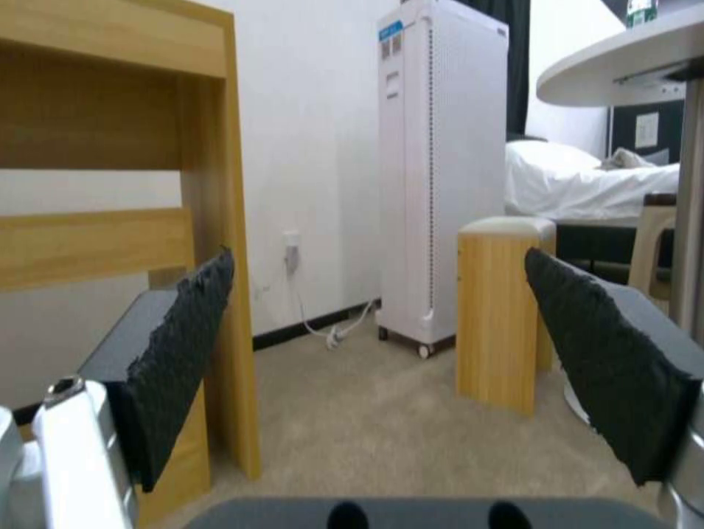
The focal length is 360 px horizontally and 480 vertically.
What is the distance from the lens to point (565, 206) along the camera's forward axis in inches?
77.41

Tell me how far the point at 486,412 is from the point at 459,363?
131mm

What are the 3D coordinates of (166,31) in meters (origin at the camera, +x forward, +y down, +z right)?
(0.627, -0.310, -0.328)

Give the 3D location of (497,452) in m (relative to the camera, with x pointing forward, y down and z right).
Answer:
(0.899, 0.357, 0.367)

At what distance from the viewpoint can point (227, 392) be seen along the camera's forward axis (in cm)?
85.7

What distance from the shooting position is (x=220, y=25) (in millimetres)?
684

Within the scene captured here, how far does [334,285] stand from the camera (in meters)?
1.801

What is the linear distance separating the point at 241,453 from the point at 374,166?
1350 mm

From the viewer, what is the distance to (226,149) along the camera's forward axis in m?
0.735

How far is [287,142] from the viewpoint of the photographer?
1574 mm

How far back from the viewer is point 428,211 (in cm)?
132.9

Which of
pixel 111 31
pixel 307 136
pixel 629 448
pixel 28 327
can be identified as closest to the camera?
pixel 629 448

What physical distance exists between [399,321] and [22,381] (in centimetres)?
126.4

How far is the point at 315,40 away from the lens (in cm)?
162.6

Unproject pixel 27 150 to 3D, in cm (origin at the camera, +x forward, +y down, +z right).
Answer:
(80.2, -19.3, -73.5)

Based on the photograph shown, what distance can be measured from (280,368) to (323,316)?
0.468 metres

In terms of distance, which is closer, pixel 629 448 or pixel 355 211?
pixel 629 448

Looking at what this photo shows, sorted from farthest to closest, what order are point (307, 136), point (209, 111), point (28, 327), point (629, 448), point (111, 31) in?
1. point (307, 136)
2. point (28, 327)
3. point (209, 111)
4. point (111, 31)
5. point (629, 448)

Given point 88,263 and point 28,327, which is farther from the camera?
point 28,327

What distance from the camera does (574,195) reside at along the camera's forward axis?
6.295 feet

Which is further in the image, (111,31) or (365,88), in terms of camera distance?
(365,88)

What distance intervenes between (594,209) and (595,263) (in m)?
0.244

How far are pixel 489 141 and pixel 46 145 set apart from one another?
144.0cm
